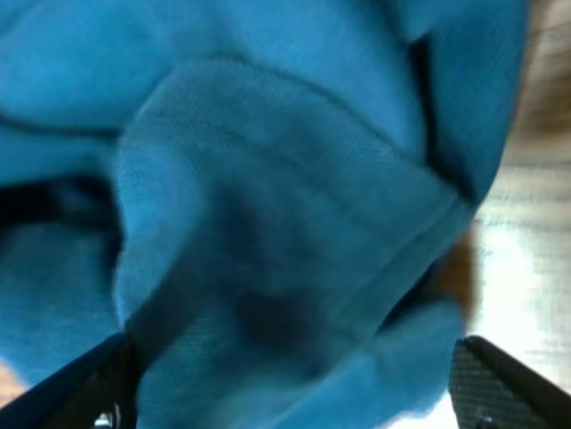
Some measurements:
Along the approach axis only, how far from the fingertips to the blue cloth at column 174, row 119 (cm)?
Something like 3.3 centimeters.
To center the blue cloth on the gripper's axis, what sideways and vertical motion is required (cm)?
Correction is 2.8 centimeters to the left and 4.1 centimeters up.
